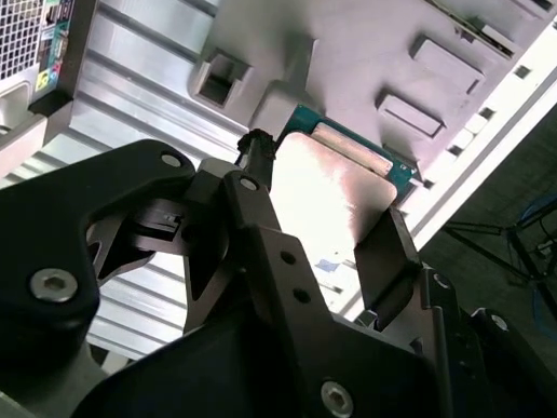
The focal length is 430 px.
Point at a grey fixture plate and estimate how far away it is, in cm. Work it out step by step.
Position in the image: (403, 68)
Edge pixels: (198, 65), (515, 65)
Apparent size = 515 − 198 = 317 px
Real size ≈ 24.0 cm
Depth = focal length × real size / apparent size = 430 × 24.0 / 317 = 32.6 cm
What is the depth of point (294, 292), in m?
0.08
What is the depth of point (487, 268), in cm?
149.3
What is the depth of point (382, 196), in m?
0.15
